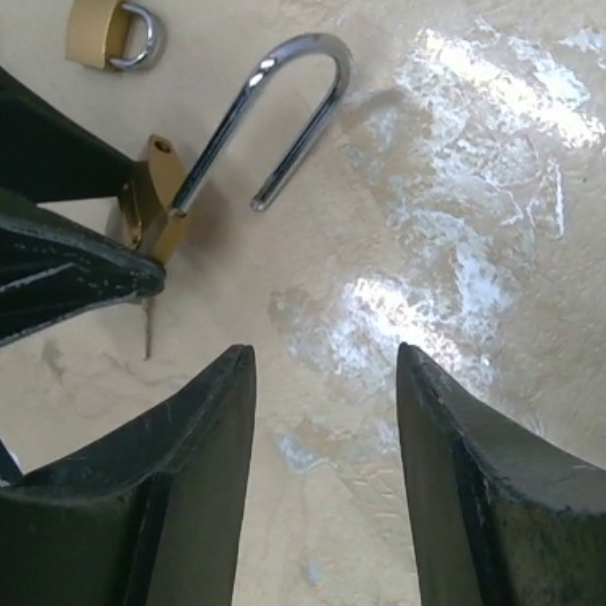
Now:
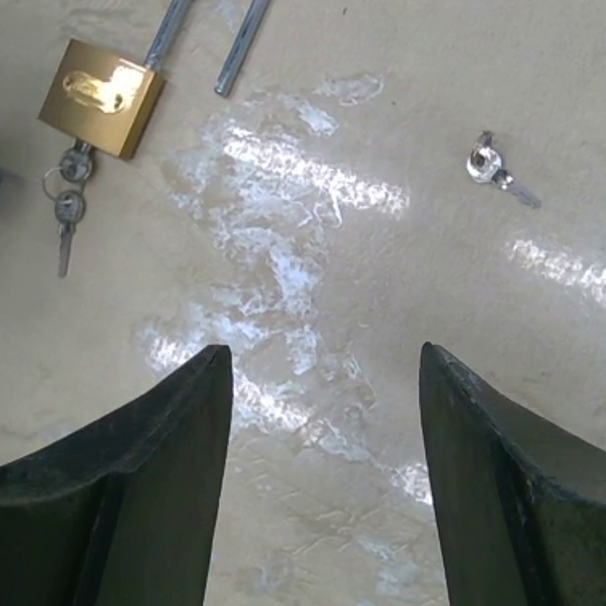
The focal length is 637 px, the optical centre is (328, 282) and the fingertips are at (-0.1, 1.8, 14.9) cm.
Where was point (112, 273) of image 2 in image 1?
[262, 227]
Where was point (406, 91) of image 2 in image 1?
out of view
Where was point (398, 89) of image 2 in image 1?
out of view
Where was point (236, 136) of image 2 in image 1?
[441, 86]
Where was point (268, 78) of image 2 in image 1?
[501, 11]
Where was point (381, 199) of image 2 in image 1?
out of view
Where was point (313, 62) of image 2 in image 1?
out of view
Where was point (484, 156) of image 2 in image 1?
out of view
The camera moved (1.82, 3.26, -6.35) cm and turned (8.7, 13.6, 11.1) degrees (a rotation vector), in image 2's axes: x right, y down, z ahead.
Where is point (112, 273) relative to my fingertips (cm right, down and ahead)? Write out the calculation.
In image 1: (262, 227)
Lens distortion: small
With the camera's turn undone = (262, 227) rotated by (-8.7, -13.6, -11.1) degrees = (102, 353)
Disparity in y = 353 − 273 = 80 px
Pixels from centre = 353 − 282 = 71 px
Depth = (focal length × move down − pixels from centre × move ahead) ÷ disparity = (637 × 3.26 − 71 × (-6.35)) ÷ 80 = (2076.62 − (-450.85)) ÷ 80 = 2527.47 ÷ 80 = 31.6 cm
Right of the camera = (x − centre x) × depth ÷ focal length = (112 − 328) × 31.6 ÷ 637 = -10.7 cm
Down from the camera = (y − centre y) × depth ÷ focal length = (273 − 282) × 31.6 ÷ 637 = -0.4 cm
Offset = (right, down, depth) − fingertips = (-10.7, -0.4, 31.6) − (-0.1, 1.8, 14.9) = (-10.6, -2.2, 16.7) cm
Would the fingertips close on that exact spot? no
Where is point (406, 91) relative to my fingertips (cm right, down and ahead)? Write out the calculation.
In image 1: out of view, so can't triangulate
Depth ≈ 27.3 cm
Right of the camera = (x − centre x) × depth ÷ focal length = (406 − 328) × 27.3 ÷ 637 = 3.3 cm
Down from the camera = (y − centre y) × depth ÷ focal length = (91 − 282) × 27.3 ÷ 637 = -8.2 cm
Offset = (right, down, depth) − fingertips = (3.3, -8.2, 27.3) − (-0.1, 1.8, 14.9) = (3.4, -10.0, 12.4) cm
Would the fingertips close on that exact spot? no
